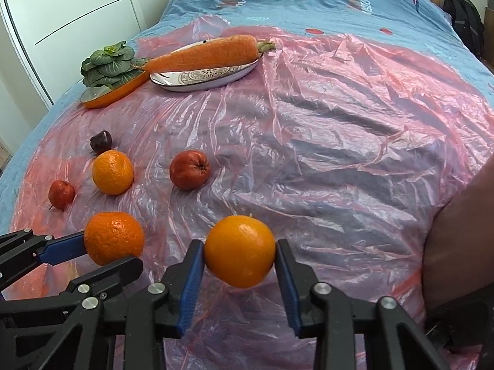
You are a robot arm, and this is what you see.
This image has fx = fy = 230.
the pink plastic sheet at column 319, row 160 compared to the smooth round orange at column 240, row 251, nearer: the smooth round orange
